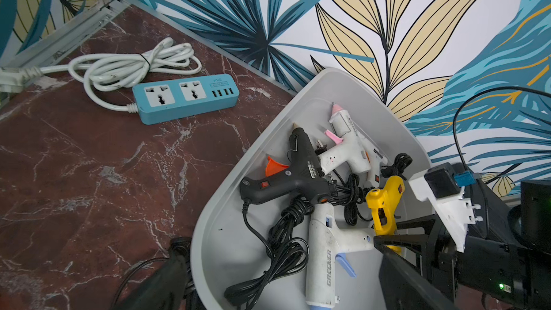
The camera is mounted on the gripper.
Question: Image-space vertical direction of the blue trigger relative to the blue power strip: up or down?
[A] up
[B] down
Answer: [B]

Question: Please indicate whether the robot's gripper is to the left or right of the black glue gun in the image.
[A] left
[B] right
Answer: [A]

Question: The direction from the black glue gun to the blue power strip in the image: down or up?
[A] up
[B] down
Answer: [A]

